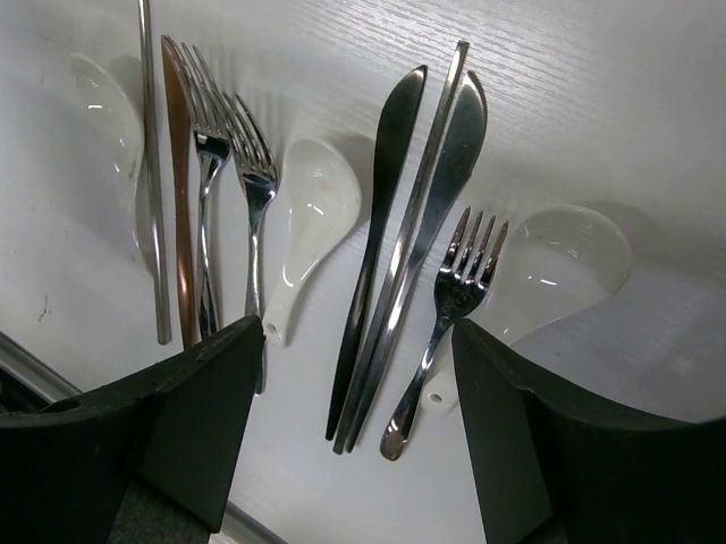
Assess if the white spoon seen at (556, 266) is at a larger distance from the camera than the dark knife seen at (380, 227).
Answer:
no
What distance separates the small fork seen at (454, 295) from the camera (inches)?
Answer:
8.0
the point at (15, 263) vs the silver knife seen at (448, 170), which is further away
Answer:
point at (15, 263)
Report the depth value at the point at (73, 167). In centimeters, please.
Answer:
28.8
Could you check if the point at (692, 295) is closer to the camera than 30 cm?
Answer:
yes
